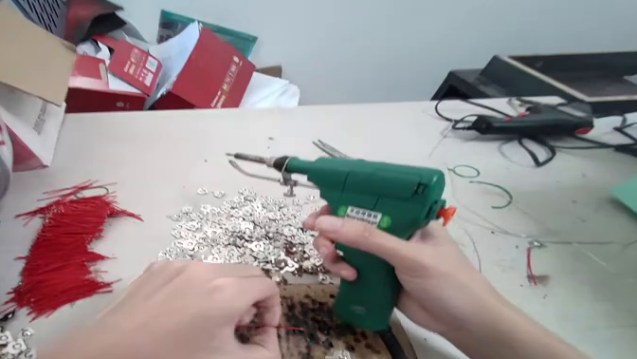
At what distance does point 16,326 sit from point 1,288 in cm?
5.5

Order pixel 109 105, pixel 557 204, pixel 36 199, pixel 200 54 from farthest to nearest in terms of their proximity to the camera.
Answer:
1. pixel 200 54
2. pixel 109 105
3. pixel 557 204
4. pixel 36 199

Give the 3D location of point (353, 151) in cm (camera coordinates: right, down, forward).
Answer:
(4.2, -4.8, 48.4)

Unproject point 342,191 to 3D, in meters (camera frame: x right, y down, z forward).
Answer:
(0.015, 0.012, 0.234)

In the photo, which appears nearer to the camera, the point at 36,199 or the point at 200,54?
the point at 36,199

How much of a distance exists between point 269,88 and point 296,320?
3.497 feet

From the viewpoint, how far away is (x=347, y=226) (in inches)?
8.03

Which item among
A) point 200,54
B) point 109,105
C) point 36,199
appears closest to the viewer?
point 36,199

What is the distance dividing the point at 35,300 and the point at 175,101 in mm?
1163

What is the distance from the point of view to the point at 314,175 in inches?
9.72

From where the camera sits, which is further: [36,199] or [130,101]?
[130,101]

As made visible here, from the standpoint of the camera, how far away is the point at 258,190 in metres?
0.381

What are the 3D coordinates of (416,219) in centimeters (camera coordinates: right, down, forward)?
(5.7, 3.4, 21.1)

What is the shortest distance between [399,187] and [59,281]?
300 millimetres

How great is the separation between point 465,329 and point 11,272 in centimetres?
38.1

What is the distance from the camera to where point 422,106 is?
0.646m

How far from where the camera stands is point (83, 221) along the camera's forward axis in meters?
0.262

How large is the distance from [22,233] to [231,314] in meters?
0.300

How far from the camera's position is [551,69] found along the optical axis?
3.454 feet

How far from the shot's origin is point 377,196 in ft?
0.728

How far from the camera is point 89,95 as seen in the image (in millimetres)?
693

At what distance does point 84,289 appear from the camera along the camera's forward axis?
0.215 metres
